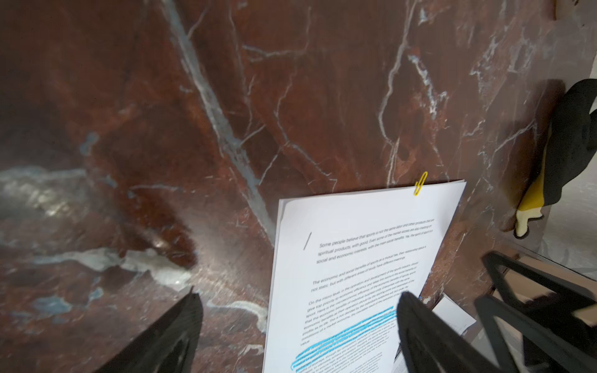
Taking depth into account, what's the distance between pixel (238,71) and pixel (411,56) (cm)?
~10.6 cm

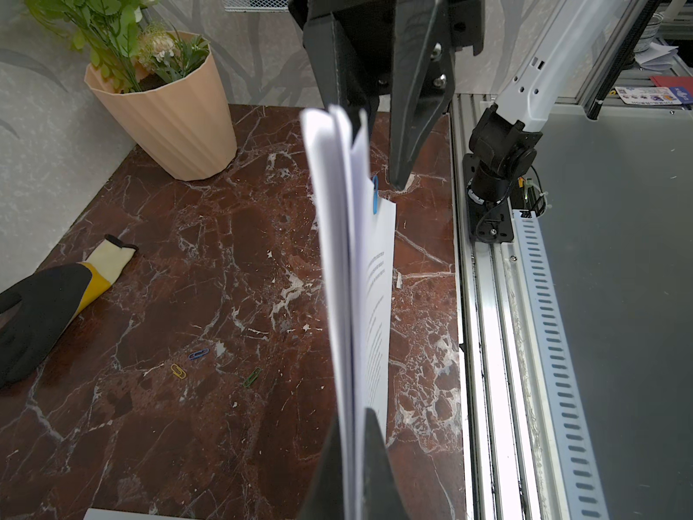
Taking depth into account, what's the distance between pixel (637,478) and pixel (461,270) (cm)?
~29.5 cm

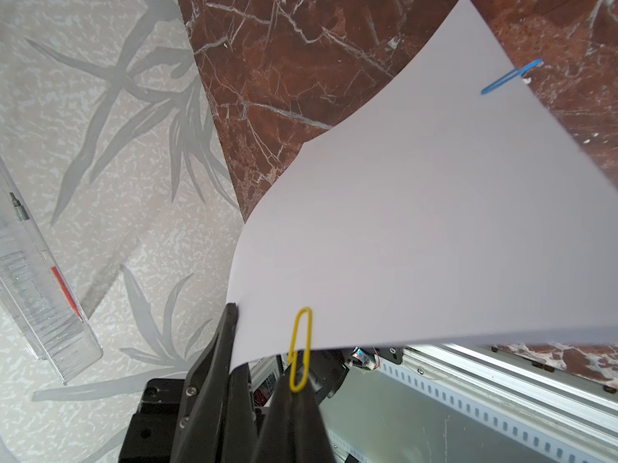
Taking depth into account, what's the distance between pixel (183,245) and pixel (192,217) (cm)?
~6.0 cm

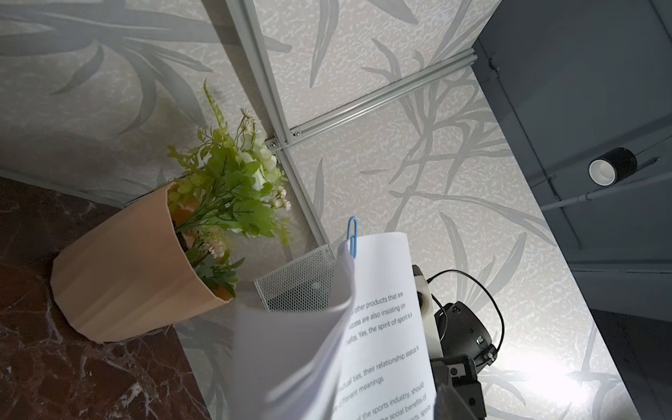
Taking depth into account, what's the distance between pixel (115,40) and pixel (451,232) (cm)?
~74.6 cm

